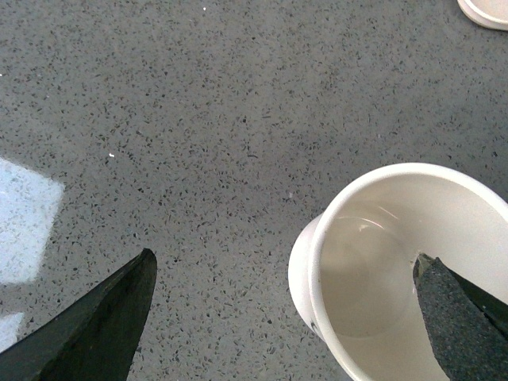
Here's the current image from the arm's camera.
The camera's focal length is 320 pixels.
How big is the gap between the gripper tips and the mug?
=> Approximately 0.123 m.
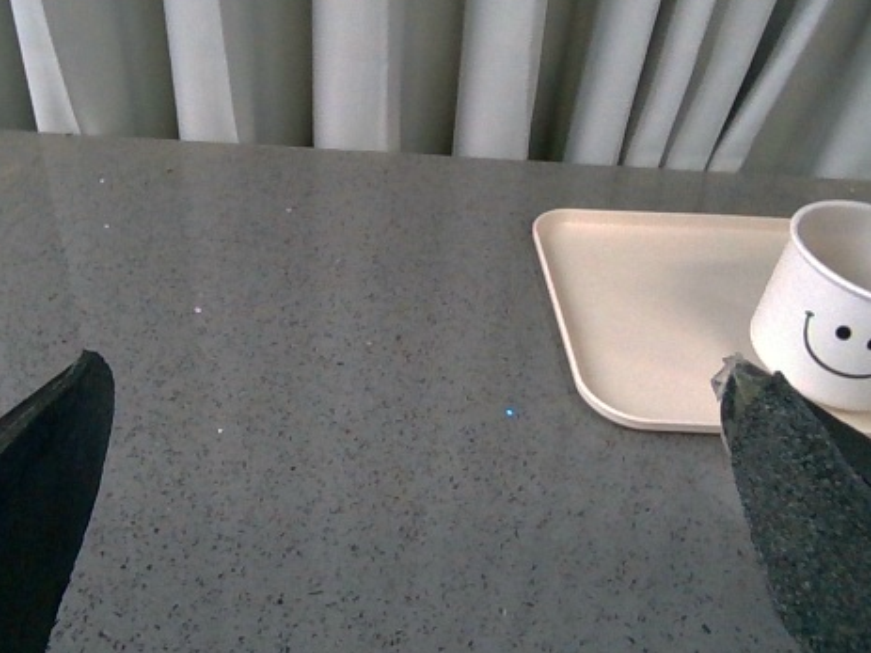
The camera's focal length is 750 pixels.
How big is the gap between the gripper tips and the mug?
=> Approximately 0.379 m.
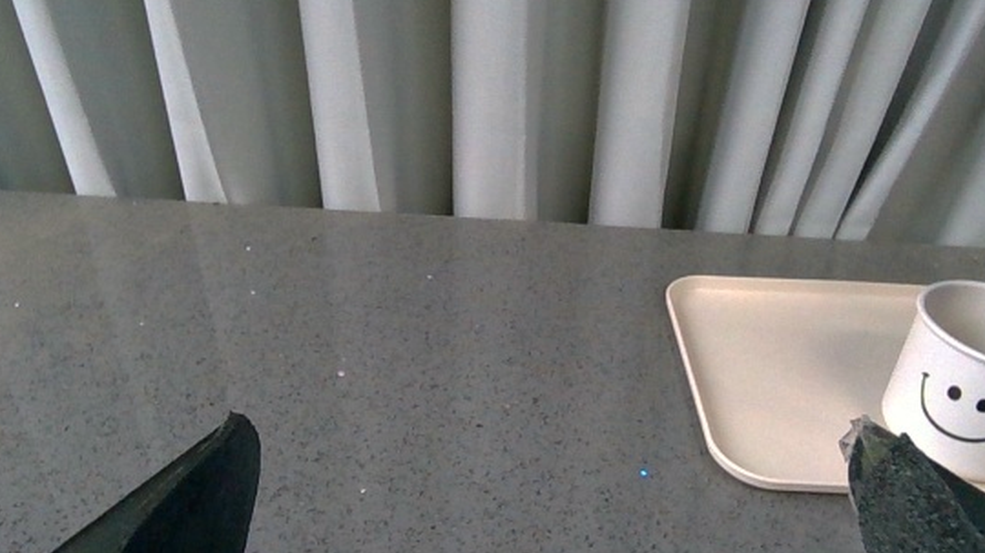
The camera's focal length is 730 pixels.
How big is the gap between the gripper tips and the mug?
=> Approximately 0.380 m.
